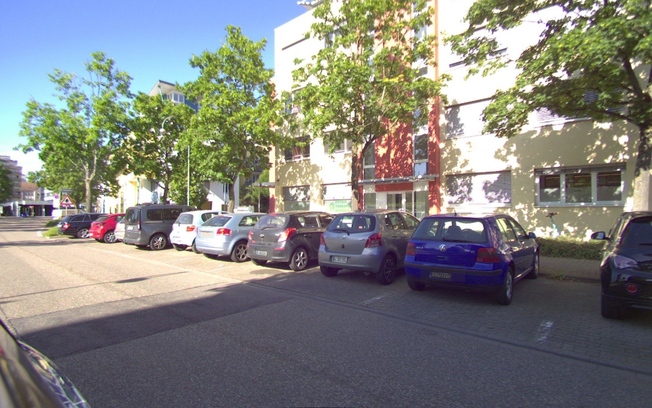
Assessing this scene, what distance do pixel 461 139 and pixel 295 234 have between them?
38.0 feet

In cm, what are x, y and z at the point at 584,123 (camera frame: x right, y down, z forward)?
(1045, -304, 1342)

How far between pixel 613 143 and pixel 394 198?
11971 mm

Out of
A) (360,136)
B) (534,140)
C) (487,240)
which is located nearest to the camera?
(487,240)

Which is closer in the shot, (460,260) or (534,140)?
(460,260)

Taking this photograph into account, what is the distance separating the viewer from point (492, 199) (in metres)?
15.8

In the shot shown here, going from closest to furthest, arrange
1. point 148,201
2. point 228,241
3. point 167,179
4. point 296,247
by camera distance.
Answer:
point 296,247 → point 228,241 → point 167,179 → point 148,201

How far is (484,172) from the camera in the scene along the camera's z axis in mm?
15850

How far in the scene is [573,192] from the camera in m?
13.9

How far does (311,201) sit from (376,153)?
19.8ft

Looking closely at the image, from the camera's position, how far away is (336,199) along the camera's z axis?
21.8 meters

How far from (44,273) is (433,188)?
50.5 feet

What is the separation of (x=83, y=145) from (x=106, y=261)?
15.9 m

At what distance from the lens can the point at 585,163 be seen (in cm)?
1339

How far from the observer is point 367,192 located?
19718 mm

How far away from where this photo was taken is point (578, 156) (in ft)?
44.4

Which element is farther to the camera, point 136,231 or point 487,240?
point 136,231

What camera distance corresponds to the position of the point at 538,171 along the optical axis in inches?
574

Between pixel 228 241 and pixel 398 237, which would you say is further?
pixel 228 241

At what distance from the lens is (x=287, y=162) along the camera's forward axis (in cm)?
2623

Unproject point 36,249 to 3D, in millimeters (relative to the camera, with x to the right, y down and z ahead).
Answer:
(-13557, 2158, 16125)

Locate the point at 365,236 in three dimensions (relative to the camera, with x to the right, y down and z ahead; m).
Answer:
(0.90, 0.65, 6.82)

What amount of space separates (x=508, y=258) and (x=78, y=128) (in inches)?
1047
